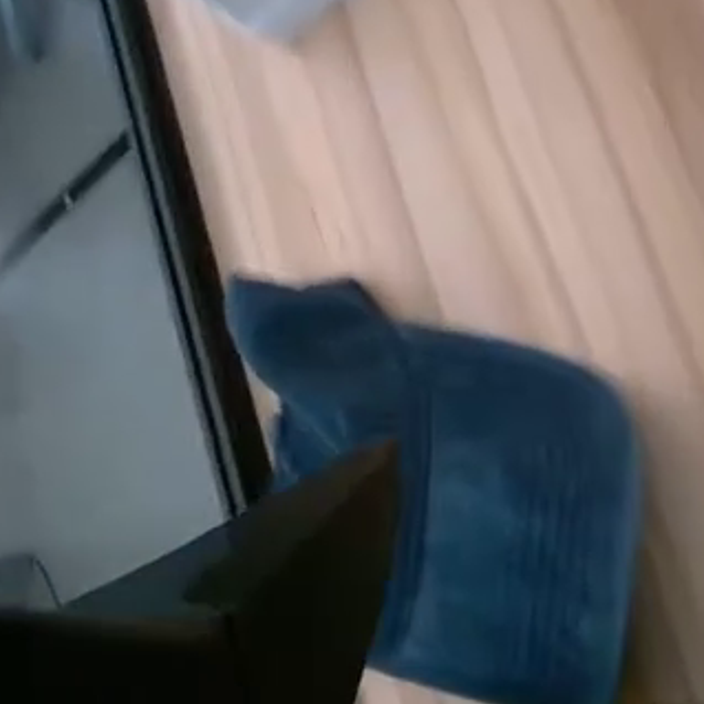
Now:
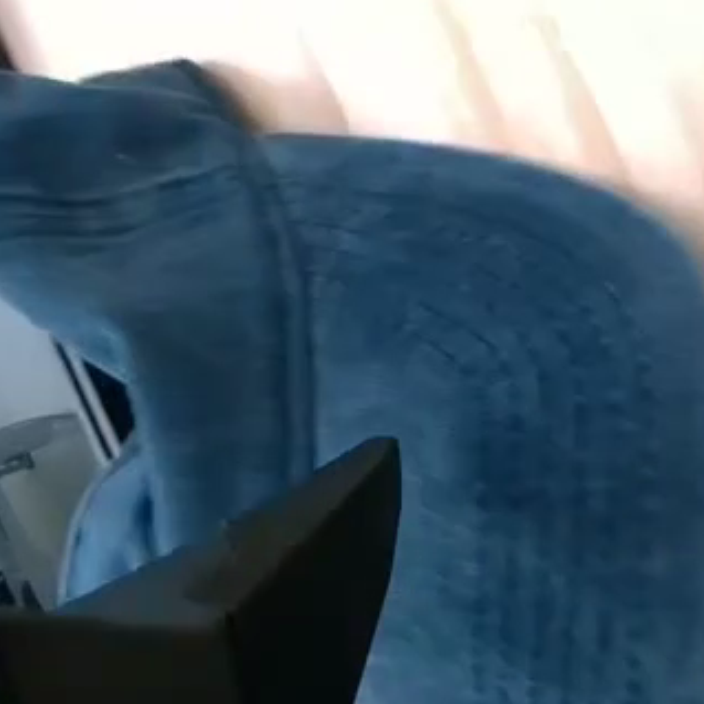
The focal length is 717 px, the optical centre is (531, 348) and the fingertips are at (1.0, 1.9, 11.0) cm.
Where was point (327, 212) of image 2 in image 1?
[439, 361]
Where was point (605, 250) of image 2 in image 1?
[579, 396]
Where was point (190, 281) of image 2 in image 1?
[370, 391]
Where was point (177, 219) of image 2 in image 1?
[360, 359]
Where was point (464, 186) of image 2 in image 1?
[510, 361]
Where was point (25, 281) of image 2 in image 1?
[296, 381]
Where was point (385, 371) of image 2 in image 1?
[472, 448]
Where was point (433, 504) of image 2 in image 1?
[492, 501]
